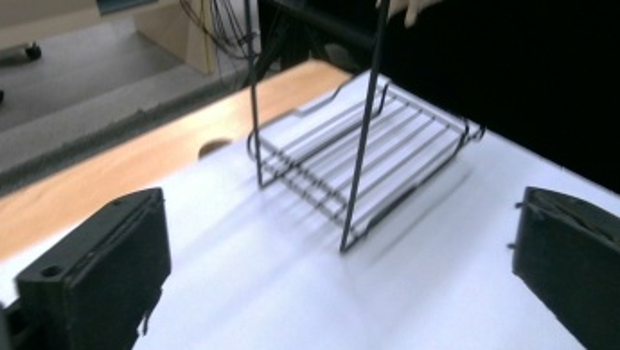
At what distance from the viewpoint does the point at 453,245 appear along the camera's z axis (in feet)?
1.15

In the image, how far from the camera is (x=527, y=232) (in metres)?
0.09

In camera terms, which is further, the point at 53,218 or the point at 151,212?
the point at 53,218

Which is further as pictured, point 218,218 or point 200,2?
point 200,2

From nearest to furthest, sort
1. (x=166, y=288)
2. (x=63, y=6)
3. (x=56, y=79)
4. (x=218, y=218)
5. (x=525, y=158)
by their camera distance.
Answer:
(x=166, y=288)
(x=218, y=218)
(x=525, y=158)
(x=63, y=6)
(x=56, y=79)

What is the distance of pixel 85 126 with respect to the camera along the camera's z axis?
1.37 meters

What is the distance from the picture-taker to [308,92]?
54.1 cm

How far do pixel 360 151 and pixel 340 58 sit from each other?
4.741ft

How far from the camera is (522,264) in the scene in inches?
3.44

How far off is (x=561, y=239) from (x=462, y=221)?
0.31 m

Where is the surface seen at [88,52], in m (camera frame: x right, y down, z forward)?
(-0.998, -0.552, 1.731)

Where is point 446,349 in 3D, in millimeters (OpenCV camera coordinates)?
(98, 126, 281)

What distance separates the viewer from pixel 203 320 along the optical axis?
0.925 feet

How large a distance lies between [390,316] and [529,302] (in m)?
0.12

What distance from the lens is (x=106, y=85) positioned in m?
1.56

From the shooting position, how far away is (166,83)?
5.281 ft

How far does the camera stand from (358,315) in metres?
0.29

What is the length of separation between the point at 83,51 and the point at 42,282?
2.04 meters

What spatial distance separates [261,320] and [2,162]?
1.34m

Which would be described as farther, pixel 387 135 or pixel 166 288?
pixel 387 135

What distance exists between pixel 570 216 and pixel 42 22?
4.721ft

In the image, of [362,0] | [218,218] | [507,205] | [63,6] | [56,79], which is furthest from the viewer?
[56,79]

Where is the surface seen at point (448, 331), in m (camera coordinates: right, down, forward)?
(0.103, 0.117, 0.291)
